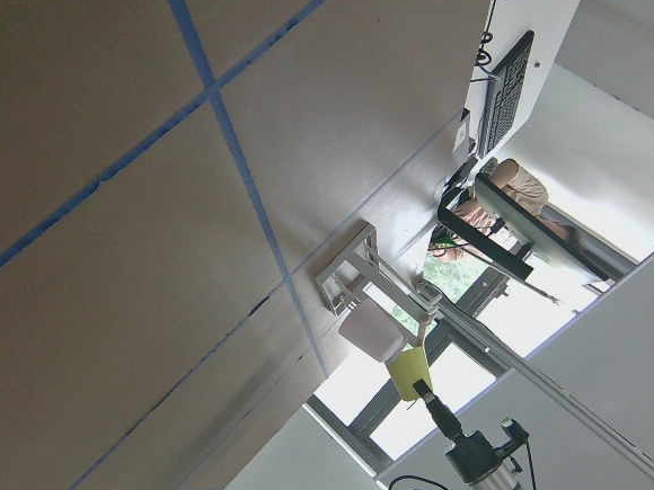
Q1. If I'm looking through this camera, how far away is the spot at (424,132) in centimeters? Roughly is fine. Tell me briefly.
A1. About 78 centimeters.

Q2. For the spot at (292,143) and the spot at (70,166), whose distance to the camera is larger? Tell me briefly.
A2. Looks like the spot at (292,143).

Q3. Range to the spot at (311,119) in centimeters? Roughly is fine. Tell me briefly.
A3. Approximately 51 centimeters.

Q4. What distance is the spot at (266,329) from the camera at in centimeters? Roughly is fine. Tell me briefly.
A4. Its depth is about 81 centimeters.

